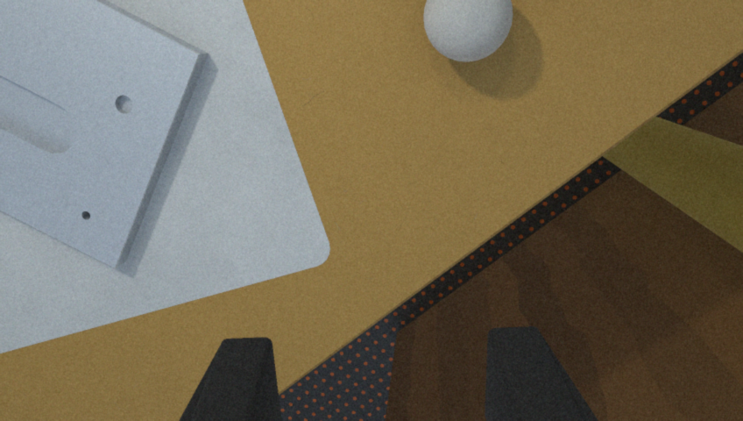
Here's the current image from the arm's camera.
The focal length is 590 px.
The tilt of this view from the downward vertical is 17 degrees.
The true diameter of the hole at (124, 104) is 1 centimetre.
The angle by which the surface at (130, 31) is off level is 0 degrees.
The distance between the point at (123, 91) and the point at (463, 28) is 19 centimetres.
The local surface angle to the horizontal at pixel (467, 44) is 38 degrees.
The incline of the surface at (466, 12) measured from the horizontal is 6 degrees.
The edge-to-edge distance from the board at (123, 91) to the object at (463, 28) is 12 centimetres.
